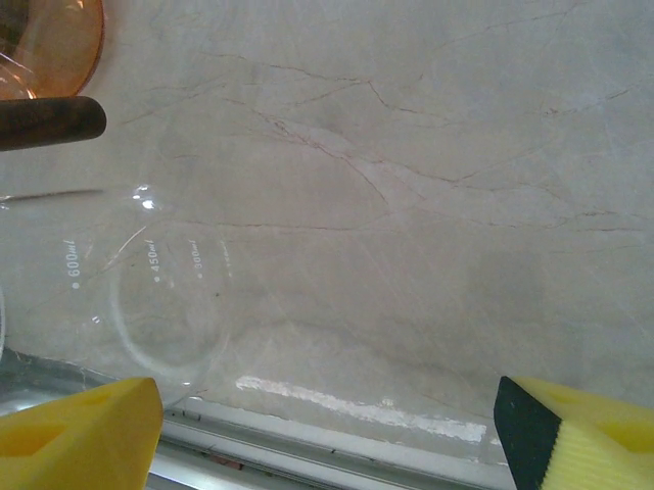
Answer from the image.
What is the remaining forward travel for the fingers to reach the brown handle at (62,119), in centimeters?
12.9 centimeters
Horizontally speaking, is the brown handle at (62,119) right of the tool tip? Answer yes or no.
no
